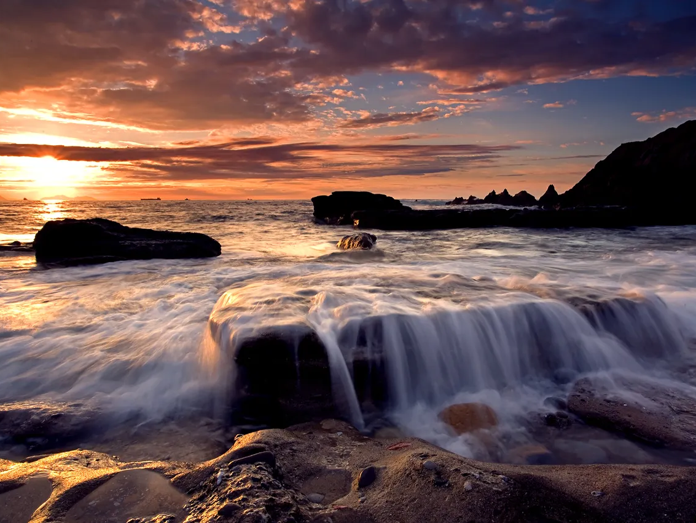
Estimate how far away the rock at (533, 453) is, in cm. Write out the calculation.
Edge pixels: (507, 453), (552, 454)
Actual size: about 33.6 cm
Apparent size = sqrt((552 - 507)^2 + (454 - 453)^2) = 45 px
Focal length: about 410 px
Depth = focal length * actual size / apparent size = 410 * 33.6 / 45 = 306.1 cm
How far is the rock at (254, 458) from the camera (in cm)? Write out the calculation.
Edge pixels: (227, 464), (276, 464)
Actual size: about 27.5 cm
Apparent size = 276 - 227 = 49 px
Depth = focal length * actual size / apparent size = 410 * 27.5 / 49 = 230.1 cm
